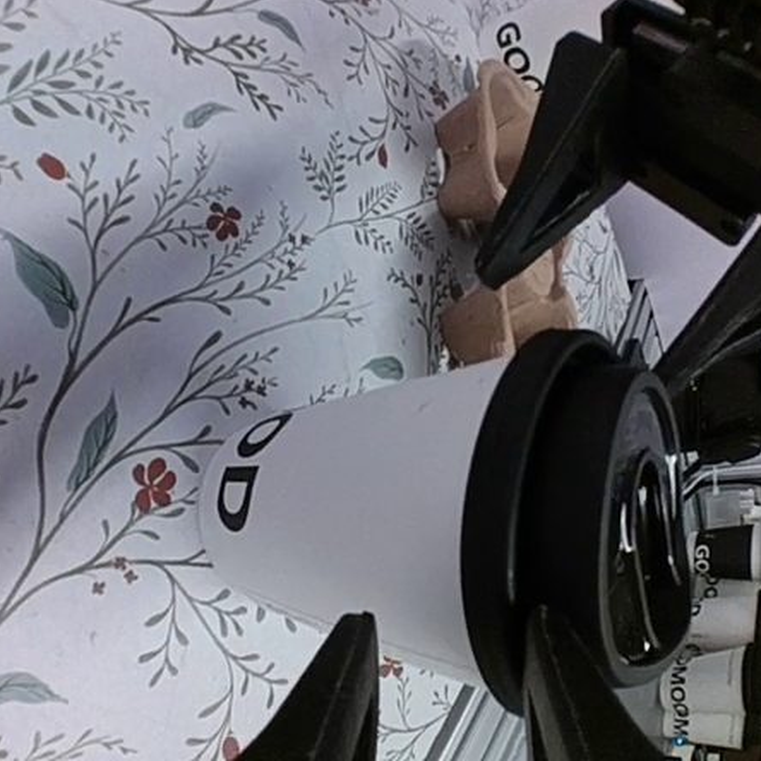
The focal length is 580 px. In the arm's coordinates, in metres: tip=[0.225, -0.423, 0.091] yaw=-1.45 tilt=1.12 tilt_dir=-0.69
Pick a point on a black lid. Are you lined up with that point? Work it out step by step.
Black lid: pixel (573, 530)
Spot straight below the gripper: (450, 636)
Error right in the image ≈ 0.005 m
Error up in the image ≈ 0.019 m
Image right, in the arm's axes = (cos(yaw), sin(yaw)) = (cos(-1.45), sin(-1.45)) = (0.121, -0.993)
Image up, in the arm's axes = (-sin(yaw), cos(yaw)) = (0.993, 0.121)
Move = error right · image right + error up · image up = 0.005 · (0.121, -0.993) + 0.019 · (0.993, 0.121) = (0.019, -0.003) m
Target = tip + move = (0.225, -0.423) + (0.019, -0.003) = (0.244, -0.426) m
Length of the move = √(0.019² + (-0.003)²) = 0.019 m
Lined up (within 0.02 m)? 0.019 < 0.02, so yes
